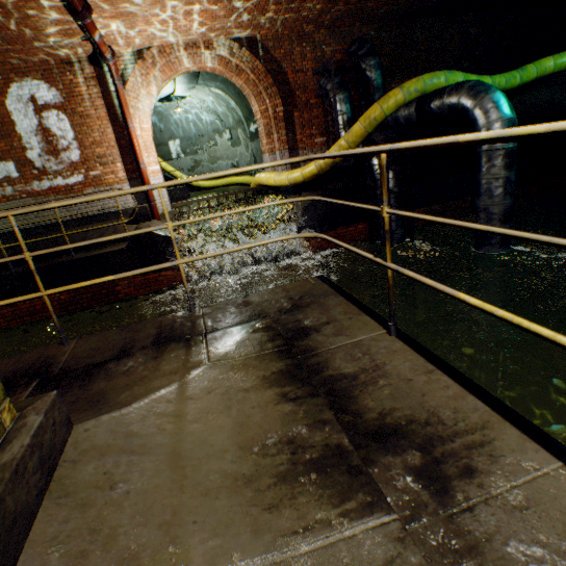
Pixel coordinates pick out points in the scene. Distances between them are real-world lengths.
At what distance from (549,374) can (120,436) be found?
11.0 meters

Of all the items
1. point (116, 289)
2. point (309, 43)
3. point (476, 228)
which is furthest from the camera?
point (309, 43)

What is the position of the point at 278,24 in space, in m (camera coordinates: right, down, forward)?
(-0.13, -6.82, 8.59)

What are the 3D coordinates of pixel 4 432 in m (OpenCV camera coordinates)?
(-1.01, 0.54, 1.18)

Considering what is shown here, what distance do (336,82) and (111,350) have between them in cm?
913

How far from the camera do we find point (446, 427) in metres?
1.68

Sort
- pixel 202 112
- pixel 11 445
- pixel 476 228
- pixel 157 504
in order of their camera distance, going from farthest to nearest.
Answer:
pixel 202 112, pixel 476 228, pixel 157 504, pixel 11 445

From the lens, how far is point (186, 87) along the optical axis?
13198mm

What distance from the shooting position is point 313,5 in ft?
26.8

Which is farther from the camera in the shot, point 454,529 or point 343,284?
point 343,284

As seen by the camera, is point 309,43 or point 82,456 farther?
point 309,43

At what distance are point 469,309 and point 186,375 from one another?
11024 mm

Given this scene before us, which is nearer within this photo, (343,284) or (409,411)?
(409,411)

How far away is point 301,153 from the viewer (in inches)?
404

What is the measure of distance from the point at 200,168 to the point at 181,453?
740 inches

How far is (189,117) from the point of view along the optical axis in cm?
1678

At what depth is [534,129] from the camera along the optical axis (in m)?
1.17

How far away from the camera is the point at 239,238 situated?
8.53 meters

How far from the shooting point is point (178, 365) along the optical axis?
7.49 feet

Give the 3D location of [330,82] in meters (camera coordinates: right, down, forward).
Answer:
(1.30, -5.59, 9.18)

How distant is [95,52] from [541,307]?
586 inches

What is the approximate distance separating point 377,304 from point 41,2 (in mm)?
9890

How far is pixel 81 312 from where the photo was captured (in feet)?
25.2
